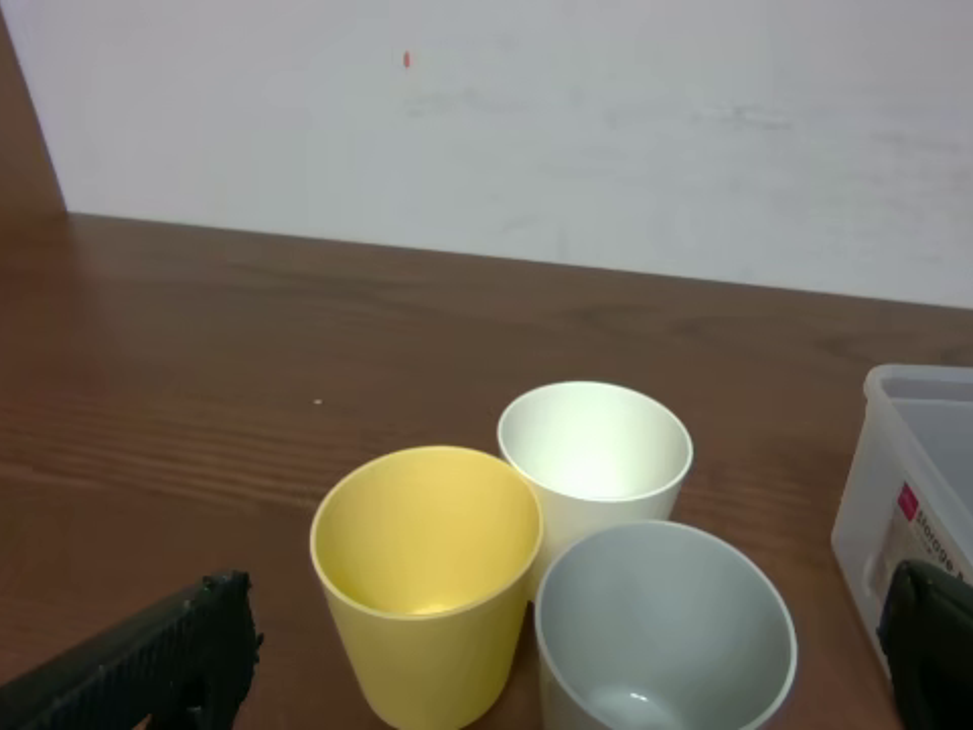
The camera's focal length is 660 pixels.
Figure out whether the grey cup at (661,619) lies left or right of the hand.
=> right
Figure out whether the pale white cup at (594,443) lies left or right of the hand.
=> right
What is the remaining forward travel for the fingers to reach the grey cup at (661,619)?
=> approx. 10.3 centimeters
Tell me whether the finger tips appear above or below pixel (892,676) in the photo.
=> above
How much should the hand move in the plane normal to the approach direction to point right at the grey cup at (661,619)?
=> 3.9 centimeters to the right, 11.5 centimeters down
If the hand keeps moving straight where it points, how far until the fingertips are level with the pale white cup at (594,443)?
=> approx. 18.6 centimeters
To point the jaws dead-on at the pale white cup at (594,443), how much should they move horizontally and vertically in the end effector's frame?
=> 1.8 centimeters to the right, 9.3 centimeters down
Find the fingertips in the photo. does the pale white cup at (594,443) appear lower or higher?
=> higher
